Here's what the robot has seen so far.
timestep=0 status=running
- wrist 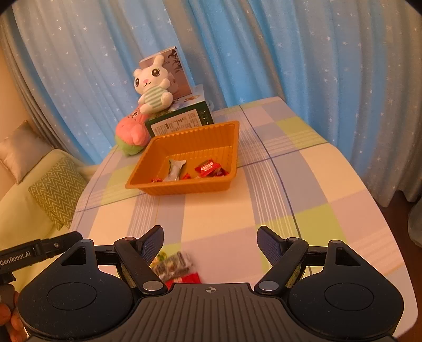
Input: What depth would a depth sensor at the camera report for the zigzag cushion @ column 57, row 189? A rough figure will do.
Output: Approximately 103 cm.
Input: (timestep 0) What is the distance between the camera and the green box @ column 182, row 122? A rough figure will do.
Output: The depth is 58 cm.
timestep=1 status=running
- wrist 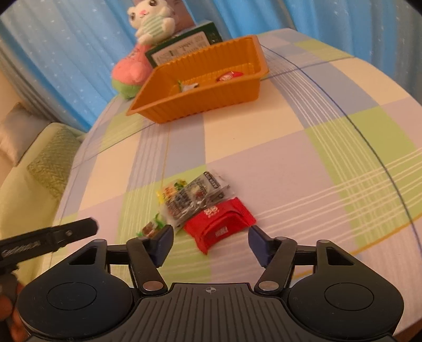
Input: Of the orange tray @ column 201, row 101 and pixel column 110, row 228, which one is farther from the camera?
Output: The orange tray @ column 201, row 101, it's more distant.
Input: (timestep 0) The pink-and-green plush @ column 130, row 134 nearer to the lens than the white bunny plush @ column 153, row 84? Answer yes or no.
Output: No
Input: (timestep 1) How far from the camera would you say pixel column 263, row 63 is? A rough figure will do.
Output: About 26 cm.
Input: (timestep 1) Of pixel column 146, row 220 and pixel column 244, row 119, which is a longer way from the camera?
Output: Pixel column 244, row 119 is more distant.
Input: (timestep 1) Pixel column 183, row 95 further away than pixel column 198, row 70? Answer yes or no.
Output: No
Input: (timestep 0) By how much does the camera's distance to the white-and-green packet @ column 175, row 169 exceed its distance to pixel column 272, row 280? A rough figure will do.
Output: About 45 cm.
